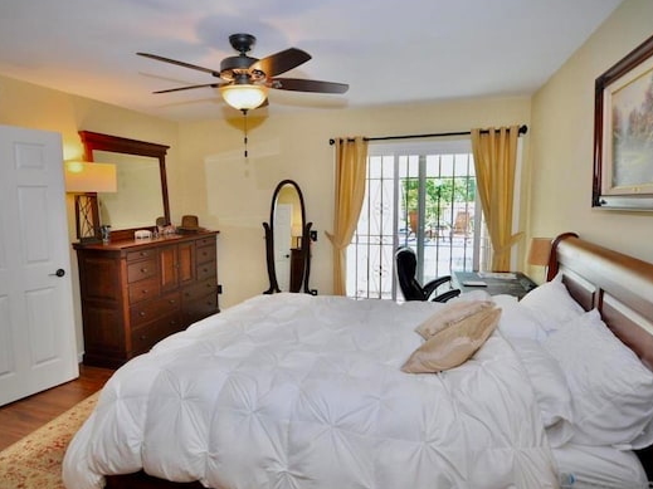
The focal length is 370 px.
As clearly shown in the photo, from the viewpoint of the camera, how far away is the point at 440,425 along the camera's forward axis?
144 centimetres

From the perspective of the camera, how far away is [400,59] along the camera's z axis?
2768mm

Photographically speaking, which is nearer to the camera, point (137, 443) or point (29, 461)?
point (137, 443)

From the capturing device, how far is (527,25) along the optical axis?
7.44 ft

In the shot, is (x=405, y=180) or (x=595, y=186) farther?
(x=405, y=180)

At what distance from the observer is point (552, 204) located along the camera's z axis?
314cm

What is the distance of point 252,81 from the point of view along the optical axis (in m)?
2.22

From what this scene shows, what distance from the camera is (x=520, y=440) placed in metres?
1.41

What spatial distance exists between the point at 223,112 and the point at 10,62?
6.63 ft

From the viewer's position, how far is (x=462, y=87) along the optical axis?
3.48m

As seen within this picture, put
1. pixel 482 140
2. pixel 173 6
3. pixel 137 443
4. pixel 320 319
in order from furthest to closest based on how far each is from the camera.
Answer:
pixel 482 140
pixel 320 319
pixel 173 6
pixel 137 443

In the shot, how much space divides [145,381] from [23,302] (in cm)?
197

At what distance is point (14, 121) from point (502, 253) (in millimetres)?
4747

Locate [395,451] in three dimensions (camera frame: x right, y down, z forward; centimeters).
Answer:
(26, 79, 142)

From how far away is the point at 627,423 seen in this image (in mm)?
1412

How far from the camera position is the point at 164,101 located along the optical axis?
3.80 m

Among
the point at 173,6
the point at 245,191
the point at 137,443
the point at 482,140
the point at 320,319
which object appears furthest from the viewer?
the point at 245,191

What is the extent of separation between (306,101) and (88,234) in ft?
8.64

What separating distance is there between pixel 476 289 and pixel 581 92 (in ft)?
5.31

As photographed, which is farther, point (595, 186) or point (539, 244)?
point (539, 244)

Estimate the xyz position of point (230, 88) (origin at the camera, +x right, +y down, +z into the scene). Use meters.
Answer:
(-0.59, -0.97, 2.23)

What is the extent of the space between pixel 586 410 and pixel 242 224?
4112 mm

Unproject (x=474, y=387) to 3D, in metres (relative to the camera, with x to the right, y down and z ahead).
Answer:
(0.61, 0.59, 1.53)
